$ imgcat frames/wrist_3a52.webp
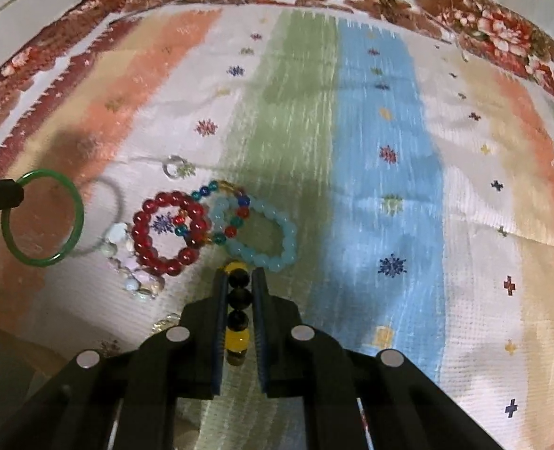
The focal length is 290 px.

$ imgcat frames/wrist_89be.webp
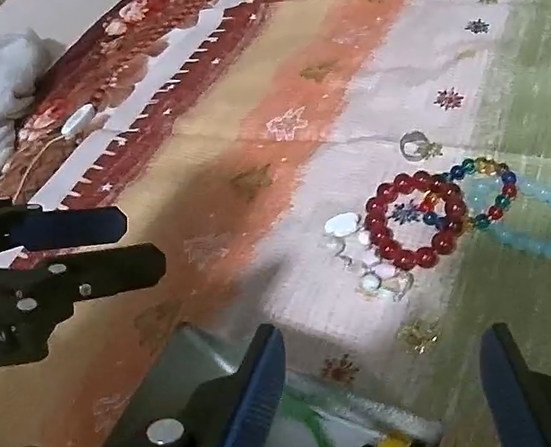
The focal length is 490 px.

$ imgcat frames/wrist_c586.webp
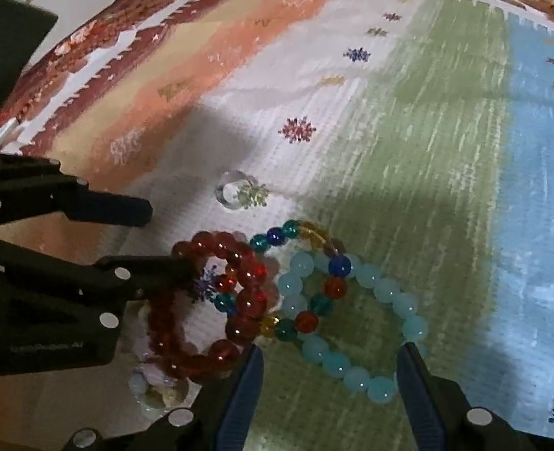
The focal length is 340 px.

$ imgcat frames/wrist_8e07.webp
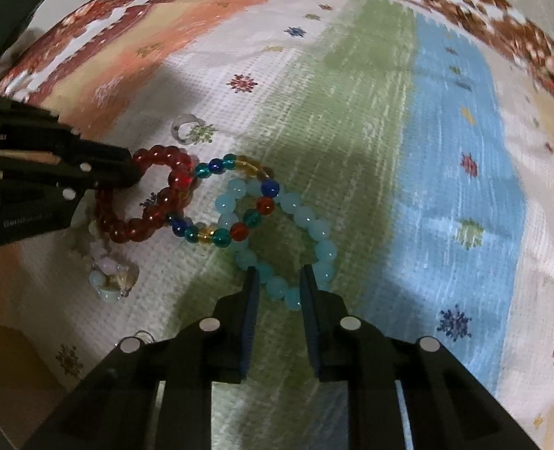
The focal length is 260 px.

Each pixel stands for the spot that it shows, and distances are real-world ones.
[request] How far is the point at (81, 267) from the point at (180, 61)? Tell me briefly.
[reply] About 20.1 centimetres.
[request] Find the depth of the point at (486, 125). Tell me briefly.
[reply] I'd estimate 17.5 centimetres.
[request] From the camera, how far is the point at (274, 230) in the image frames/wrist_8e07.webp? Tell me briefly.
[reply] It's roughly 13.9 centimetres from the lens.
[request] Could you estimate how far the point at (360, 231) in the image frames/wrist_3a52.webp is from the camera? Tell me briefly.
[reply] Roughly 23.2 centimetres.
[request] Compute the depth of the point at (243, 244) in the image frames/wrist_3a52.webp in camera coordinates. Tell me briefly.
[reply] 22.6 centimetres from the camera.
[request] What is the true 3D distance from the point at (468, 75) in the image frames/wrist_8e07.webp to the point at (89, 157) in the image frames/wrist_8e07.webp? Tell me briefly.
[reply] I'd say 38.3 centimetres.
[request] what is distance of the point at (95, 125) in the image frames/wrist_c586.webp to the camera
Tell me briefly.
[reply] 29.5 centimetres, roughly.
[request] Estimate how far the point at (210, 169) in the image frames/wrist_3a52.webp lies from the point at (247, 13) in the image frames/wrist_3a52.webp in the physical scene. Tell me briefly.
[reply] approx 38.8 centimetres
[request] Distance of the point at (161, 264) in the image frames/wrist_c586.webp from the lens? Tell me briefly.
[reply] About 14.9 centimetres.
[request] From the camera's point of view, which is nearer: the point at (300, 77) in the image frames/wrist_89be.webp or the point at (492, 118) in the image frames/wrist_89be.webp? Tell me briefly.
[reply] That's the point at (492, 118) in the image frames/wrist_89be.webp.
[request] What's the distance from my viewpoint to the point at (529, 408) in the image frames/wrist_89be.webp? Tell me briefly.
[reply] Depth: 7.6 centimetres.
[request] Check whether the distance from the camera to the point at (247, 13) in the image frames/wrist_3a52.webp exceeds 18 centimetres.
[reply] Yep
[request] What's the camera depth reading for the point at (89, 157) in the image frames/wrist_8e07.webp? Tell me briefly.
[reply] It's about 12.0 centimetres away.
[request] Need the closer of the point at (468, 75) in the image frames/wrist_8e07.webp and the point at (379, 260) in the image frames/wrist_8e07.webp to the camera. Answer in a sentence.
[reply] The point at (379, 260) in the image frames/wrist_8e07.webp is the nearer one.
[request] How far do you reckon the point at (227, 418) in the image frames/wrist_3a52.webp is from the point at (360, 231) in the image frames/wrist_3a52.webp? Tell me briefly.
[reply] Roughly 17.4 centimetres in a straight line.
